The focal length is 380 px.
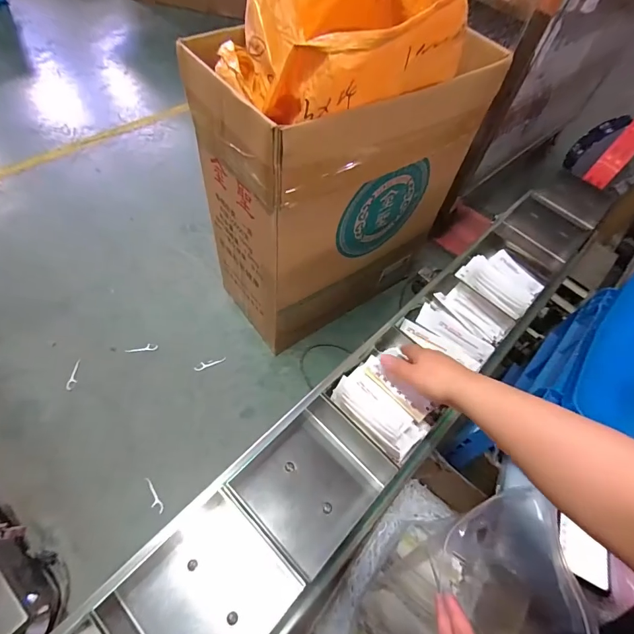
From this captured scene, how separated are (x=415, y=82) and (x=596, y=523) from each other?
1.842ft

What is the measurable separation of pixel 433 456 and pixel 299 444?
10.86 inches

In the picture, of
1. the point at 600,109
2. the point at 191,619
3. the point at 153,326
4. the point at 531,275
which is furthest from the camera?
the point at 600,109

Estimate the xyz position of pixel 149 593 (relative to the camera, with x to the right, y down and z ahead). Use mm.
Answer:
(-187, 309, 427)

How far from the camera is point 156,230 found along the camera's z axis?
1.144 m

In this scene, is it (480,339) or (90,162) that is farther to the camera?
(90,162)

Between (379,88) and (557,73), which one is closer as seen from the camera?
(379,88)

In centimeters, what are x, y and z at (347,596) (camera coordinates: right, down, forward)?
(5.1, 47.1, 64.3)

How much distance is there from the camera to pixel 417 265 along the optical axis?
1.172 m

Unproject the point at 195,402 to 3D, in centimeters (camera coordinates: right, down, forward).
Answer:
(-27.2, 19.2, 85.8)

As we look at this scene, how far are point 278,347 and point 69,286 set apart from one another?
599mm

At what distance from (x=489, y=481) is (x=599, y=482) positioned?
39.2 cm

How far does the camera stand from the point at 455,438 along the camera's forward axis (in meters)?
0.647

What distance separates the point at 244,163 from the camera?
1.851 feet

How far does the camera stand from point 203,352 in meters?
0.920

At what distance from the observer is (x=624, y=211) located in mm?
1215

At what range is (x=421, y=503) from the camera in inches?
28.97

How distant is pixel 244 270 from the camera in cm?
80.7

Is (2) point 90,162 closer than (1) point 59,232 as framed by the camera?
No

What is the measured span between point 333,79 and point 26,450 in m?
0.878

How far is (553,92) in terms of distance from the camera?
4.035ft

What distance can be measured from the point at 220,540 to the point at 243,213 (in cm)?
49.6

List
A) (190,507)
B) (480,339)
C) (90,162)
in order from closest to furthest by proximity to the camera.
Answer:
(190,507), (480,339), (90,162)
